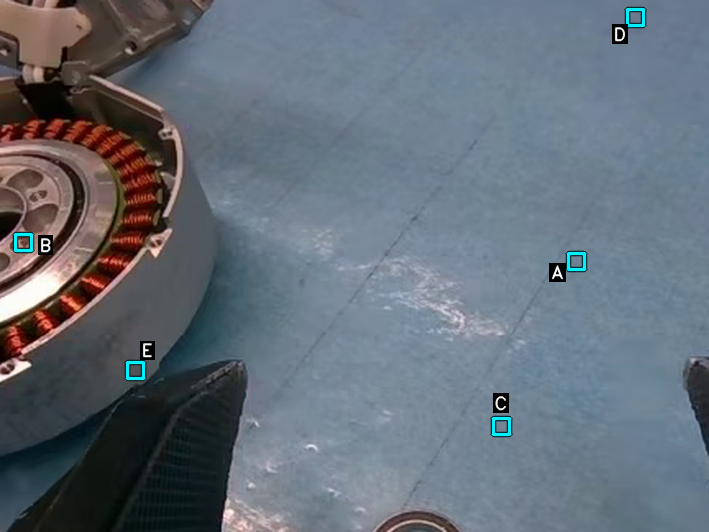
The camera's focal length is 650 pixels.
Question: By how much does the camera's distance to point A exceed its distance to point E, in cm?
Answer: 2.3 cm.

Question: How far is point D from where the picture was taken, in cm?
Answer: 22.0 cm.

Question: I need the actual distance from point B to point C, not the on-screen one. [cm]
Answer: 11.2 cm.

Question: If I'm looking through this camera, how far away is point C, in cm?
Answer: 13.6 cm.

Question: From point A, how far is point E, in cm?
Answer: 10.7 cm.

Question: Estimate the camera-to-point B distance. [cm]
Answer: 14.7 cm.

